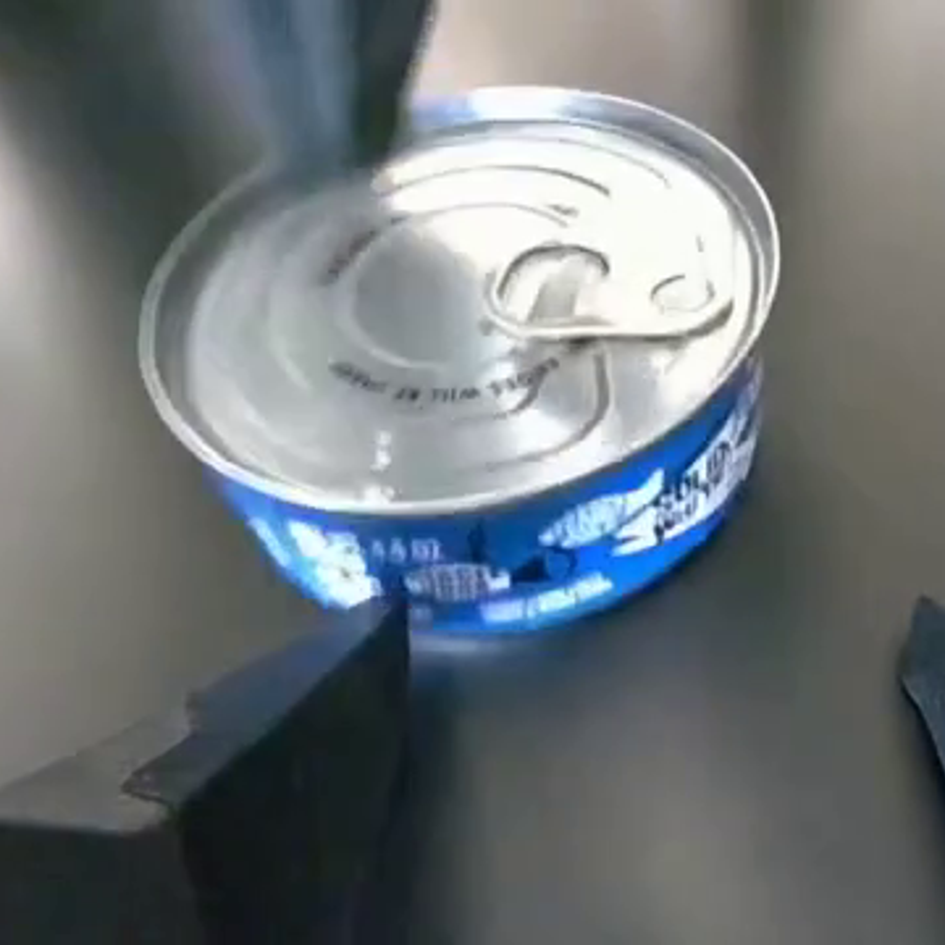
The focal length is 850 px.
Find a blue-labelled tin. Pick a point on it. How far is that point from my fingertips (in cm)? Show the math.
Where the fingertips would meet: pixel (666, 629), depth ≈ 11.0 cm
Blue-labelled tin: pixel (452, 368), depth ≈ 10.0 cm
Ahead = object depth - fingertip depth = 10.0 - 11.0 = -1.0 cm
Right of the fingertips ≈ -2.6 cm
Down from the fingertips ≈ -3.2 cm
Total distance = √(ahead² + right² + down²) = √((-1.0)² + (-2.6)² + (-3.2)²) = 4.2 cm
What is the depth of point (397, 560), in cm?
9.8
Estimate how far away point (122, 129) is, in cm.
19.7
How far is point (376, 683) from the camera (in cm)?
9.1
